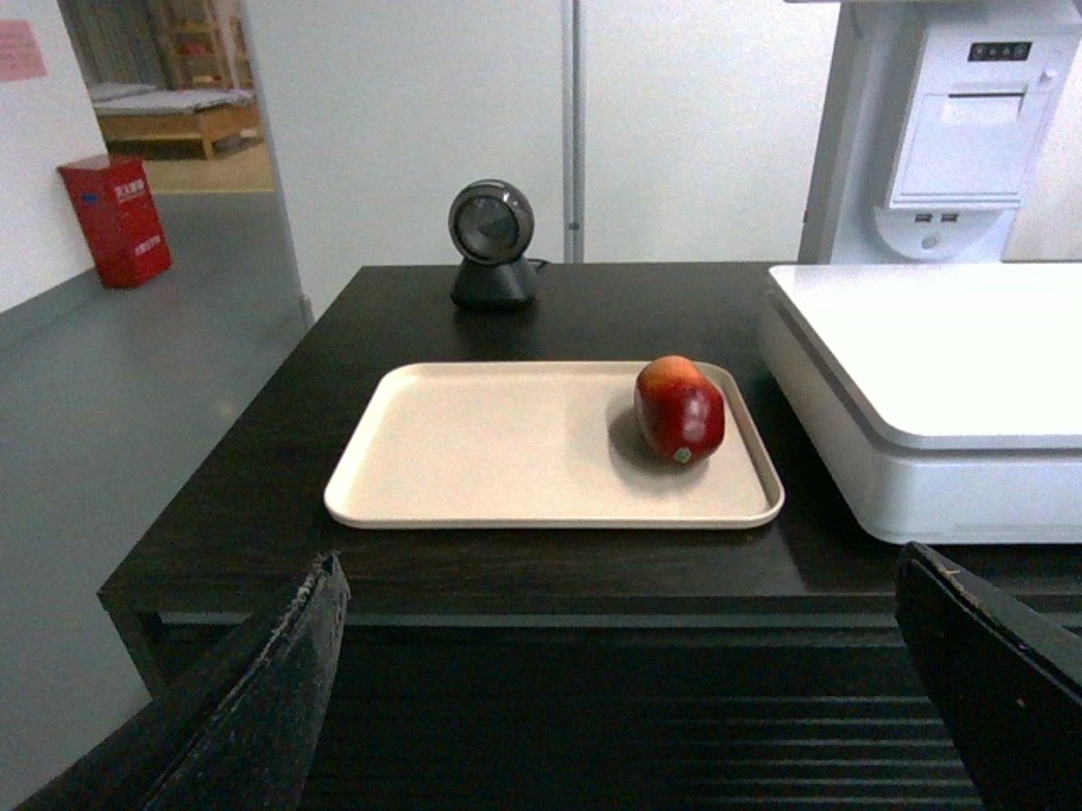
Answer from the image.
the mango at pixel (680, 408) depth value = 46.3 cm
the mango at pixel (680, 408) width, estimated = 6.5 cm
